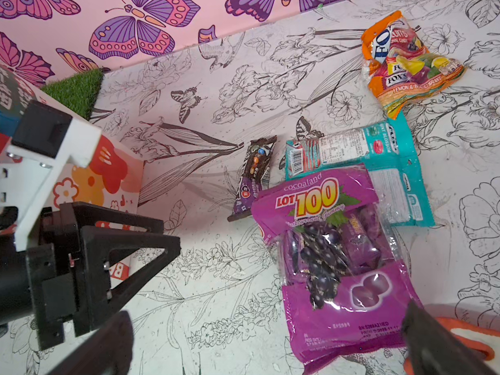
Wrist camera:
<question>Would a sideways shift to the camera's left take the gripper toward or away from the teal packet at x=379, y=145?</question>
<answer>away from</answer>
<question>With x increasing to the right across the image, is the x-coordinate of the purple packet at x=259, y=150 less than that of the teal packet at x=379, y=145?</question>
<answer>yes</answer>
